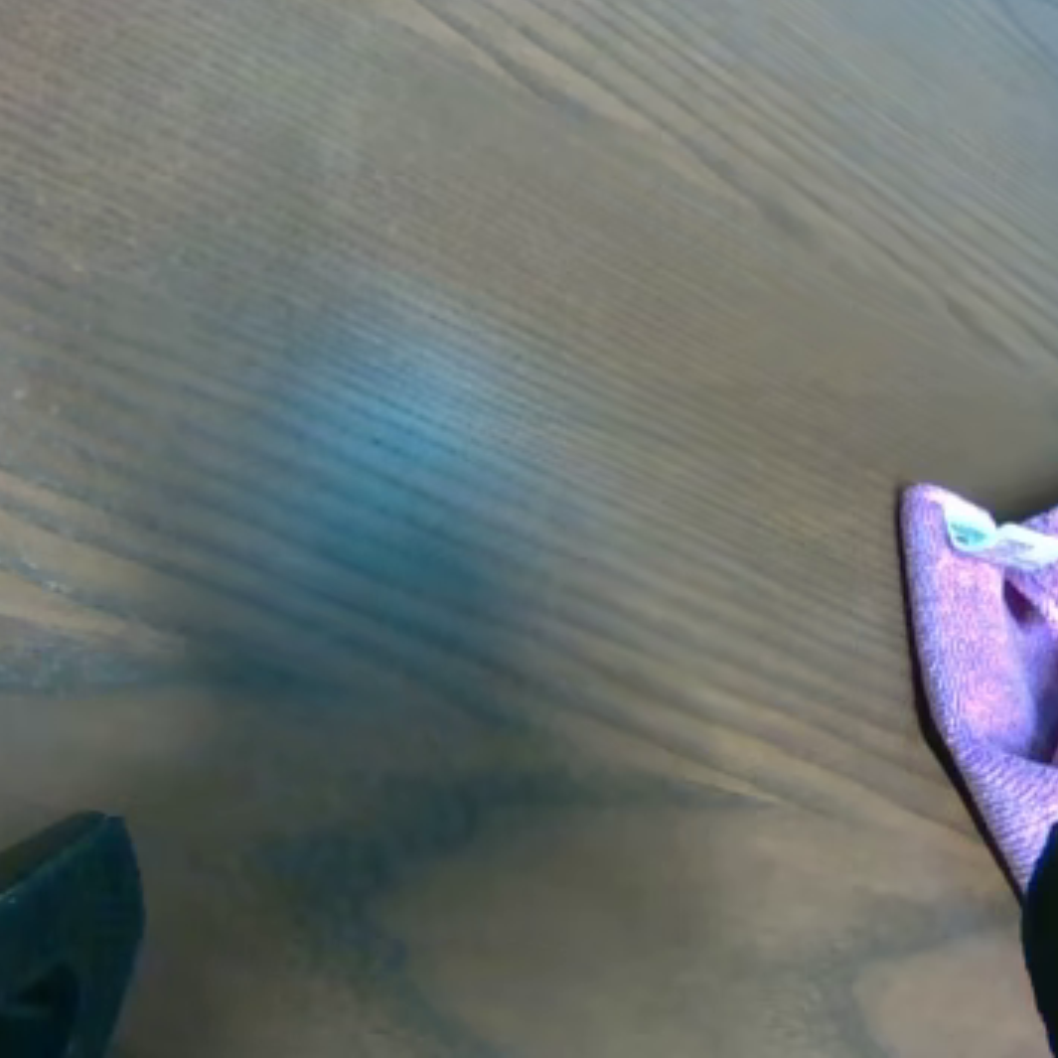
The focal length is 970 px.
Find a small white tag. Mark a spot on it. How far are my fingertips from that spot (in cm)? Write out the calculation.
Where the fingertips would meet: at (563, 865), depth: about 9.5 cm
Small white tag: at (1005, 546), depth: about 27.6 cm
Ahead = object depth - fingertip depth = 27.6 - 9.5 = 18.1 cm
Right of the fingertips: about 12.4 cm
Down from the fingertips: about -2.7 cm
Distance = sqrt(ahead^2 + right^2 + down^2) = sqrt(18.1^2 + 12.4^2 + (-2.7)^2) = 22.1 cm
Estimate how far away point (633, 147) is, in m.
0.287
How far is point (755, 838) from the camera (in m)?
0.216
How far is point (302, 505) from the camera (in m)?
0.195
